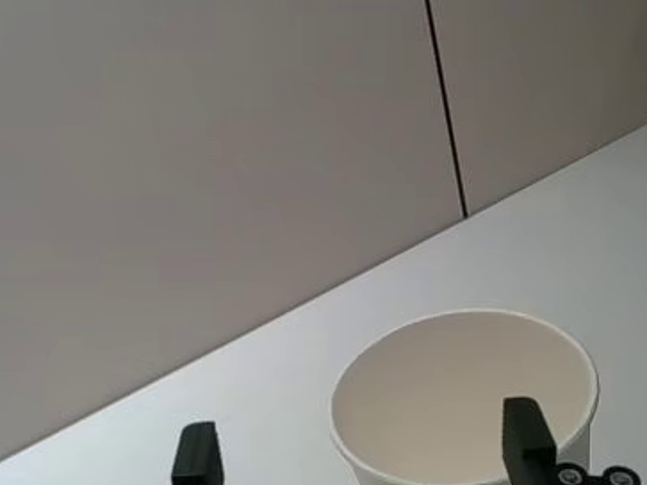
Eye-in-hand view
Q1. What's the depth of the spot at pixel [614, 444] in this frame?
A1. 342 mm

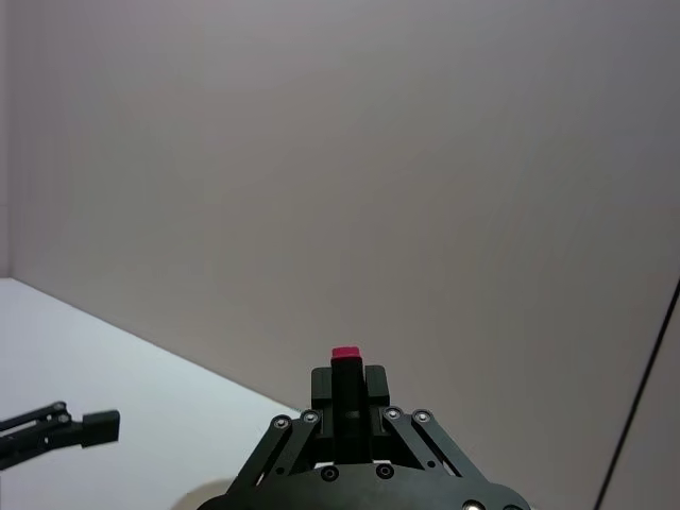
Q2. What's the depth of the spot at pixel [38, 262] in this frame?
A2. 728 mm

